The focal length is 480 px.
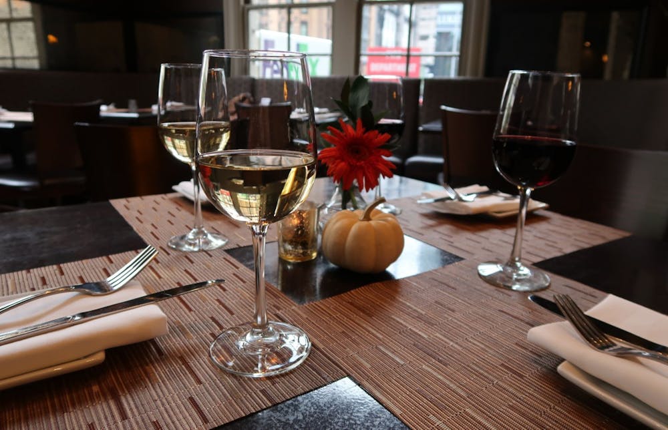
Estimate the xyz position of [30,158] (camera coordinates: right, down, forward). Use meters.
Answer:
(-2.22, -0.41, 3.50)

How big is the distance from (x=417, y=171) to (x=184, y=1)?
4.98m

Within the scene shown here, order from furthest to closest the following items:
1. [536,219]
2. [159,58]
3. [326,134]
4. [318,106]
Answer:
[159,58] → [318,106] → [536,219] → [326,134]

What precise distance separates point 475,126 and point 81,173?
2365 millimetres

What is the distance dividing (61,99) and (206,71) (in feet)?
20.3

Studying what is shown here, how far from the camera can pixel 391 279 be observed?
0.73m

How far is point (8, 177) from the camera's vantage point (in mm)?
2818

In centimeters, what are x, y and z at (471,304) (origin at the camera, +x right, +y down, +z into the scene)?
(19, 12, 65)

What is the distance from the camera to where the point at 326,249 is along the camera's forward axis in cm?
76

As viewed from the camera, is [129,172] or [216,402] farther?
[129,172]

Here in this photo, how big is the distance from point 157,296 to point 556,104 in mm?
616

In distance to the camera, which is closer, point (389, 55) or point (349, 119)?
point (349, 119)

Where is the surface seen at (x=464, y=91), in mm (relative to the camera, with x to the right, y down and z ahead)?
(1322, -1248, 4852)

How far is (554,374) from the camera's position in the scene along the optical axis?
495 mm

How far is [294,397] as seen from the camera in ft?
1.46

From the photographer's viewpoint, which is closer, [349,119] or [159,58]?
[349,119]

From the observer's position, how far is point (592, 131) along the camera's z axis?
14.9 feet

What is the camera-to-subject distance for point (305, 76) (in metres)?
0.49

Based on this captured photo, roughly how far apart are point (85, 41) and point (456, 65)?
4.94 meters

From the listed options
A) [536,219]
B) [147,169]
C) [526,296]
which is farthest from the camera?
[147,169]

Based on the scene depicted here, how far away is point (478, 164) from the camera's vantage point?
7.05 ft

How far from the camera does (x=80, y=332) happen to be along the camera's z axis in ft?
1.54

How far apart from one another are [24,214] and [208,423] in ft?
2.68
